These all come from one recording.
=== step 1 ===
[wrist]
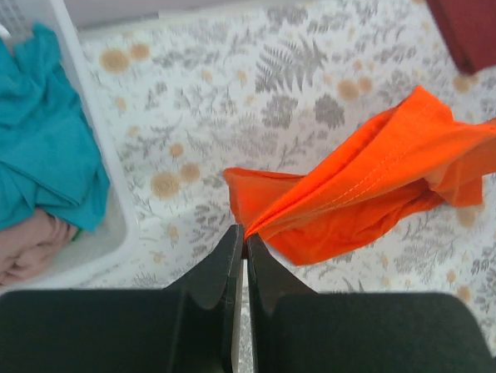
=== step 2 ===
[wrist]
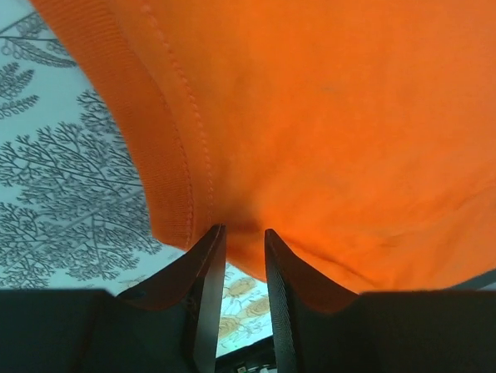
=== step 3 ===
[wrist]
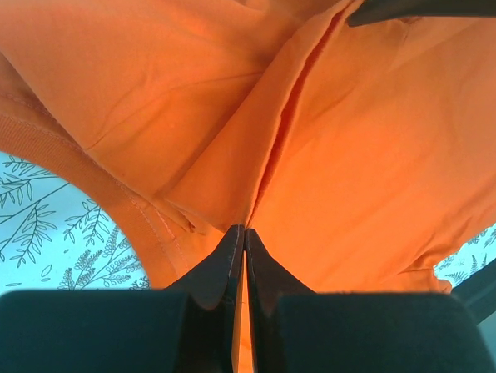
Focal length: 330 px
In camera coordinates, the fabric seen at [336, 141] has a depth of 23 centimetres.
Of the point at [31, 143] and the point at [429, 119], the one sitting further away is the point at [429, 119].
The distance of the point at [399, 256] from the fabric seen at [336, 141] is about 16 centimetres.
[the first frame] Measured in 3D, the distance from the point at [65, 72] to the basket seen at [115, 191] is 17 centimetres.
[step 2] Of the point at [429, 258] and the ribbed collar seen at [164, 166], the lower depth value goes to the ribbed collar seen at [164, 166].
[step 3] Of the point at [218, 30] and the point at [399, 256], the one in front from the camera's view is the point at [218, 30].
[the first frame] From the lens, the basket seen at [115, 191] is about 35 centimetres away.
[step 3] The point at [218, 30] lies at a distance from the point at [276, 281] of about 13 centimetres.
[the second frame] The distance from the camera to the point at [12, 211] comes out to 12 centimetres.
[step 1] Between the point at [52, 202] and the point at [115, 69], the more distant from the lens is the point at [115, 69].
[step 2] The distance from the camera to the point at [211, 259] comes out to 10 centimetres.
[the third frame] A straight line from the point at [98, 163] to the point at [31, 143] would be 3 centimetres long.
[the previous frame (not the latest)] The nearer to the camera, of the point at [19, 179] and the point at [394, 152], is the point at [19, 179].
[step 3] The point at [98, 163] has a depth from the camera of 16 centimetres.
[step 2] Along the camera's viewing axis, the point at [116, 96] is 10 centimetres out.
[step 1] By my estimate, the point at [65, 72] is 40 centimetres from the camera.
